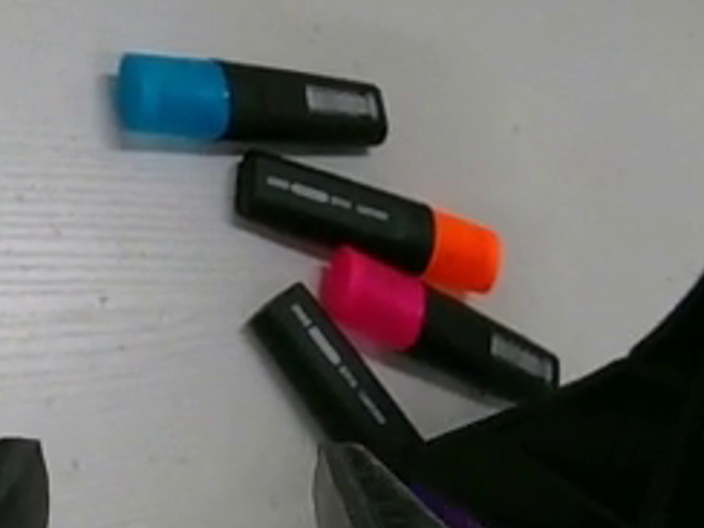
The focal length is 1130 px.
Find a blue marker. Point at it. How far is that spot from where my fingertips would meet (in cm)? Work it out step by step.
Where the fingertips would meet: pixel (177, 462), depth: about 14.9 cm
Blue marker: pixel (197, 99), depth: about 35.6 cm
Forward = object depth - fingertip depth = 35.6 - 14.9 = 20.7 cm
Right of the fingertips: about -0.2 cm
Down from the fingertips: about -9.2 cm
Total distance = sqrt(forward^2 + right^2 + down^2) = sqrt(20.7^2 + (-0.2)^2 + (-9.2)^2) = 22.7 cm
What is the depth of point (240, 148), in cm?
38.1
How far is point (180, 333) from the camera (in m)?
0.349
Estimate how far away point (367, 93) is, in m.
0.403
